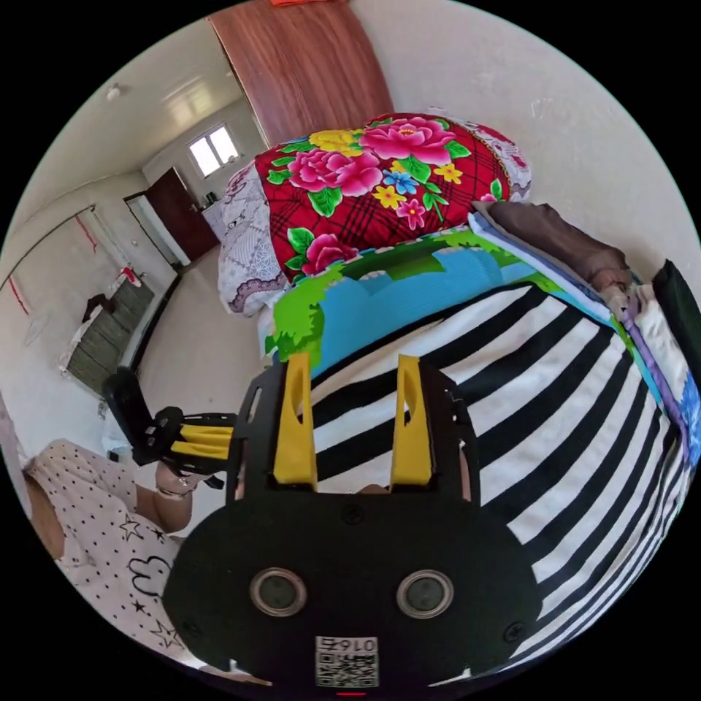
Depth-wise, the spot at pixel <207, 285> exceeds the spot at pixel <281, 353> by ninety-four inches.
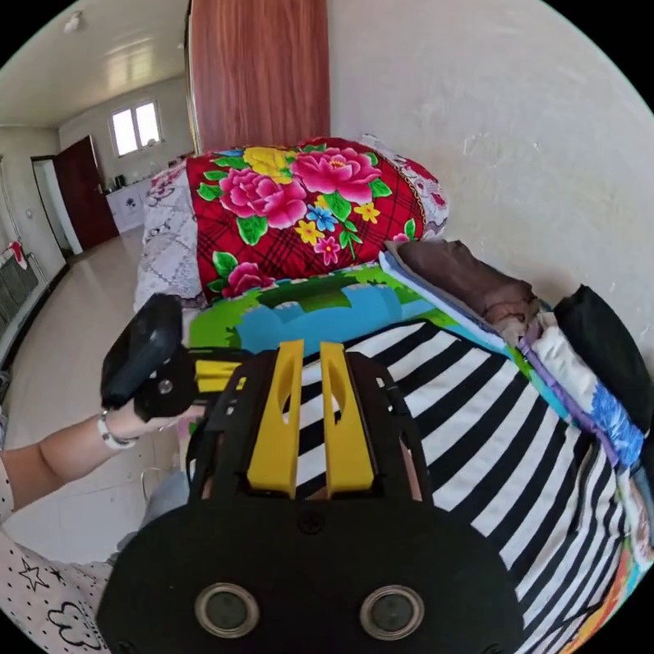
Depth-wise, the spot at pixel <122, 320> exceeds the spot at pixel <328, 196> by thirty-nine inches.
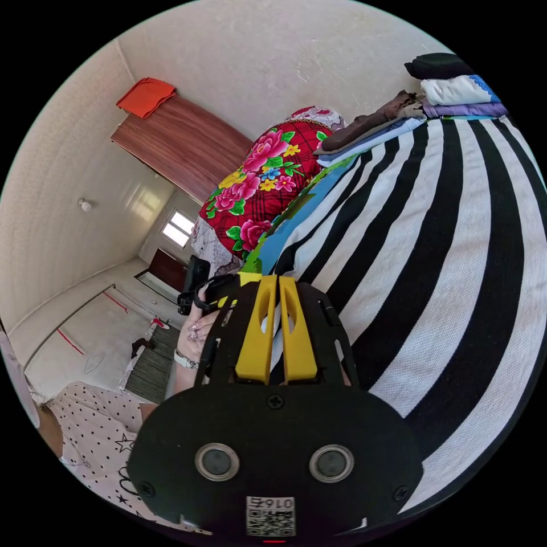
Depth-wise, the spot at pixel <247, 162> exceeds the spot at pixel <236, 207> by seven inches.
